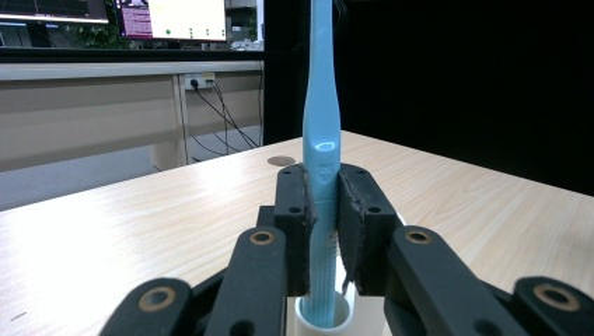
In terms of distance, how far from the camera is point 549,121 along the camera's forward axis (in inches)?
28.63

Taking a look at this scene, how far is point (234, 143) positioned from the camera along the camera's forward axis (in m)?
1.944

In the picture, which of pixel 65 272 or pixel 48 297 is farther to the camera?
pixel 65 272

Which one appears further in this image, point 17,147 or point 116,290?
point 17,147

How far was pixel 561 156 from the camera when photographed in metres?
0.724

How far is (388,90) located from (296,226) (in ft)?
3.487

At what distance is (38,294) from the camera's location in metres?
0.239

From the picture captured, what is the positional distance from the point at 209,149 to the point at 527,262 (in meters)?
1.895

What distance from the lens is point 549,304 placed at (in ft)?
0.170

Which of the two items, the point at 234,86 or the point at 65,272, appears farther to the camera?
the point at 234,86

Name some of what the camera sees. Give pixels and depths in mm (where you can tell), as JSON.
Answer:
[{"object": "toothbrush", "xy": [320, 133], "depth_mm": 84}, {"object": "white tube", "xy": [307, 326]}]

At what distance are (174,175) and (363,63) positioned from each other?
2.851ft

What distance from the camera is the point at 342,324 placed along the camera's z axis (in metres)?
0.098

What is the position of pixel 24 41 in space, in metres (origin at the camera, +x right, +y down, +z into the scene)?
(-1.313, -0.613, 1.456)

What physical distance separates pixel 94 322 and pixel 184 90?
148.8cm

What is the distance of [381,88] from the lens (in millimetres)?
1065

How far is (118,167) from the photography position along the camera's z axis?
6.656 ft

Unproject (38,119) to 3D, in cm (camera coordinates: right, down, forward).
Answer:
(-103.3, -19.5, 120.4)
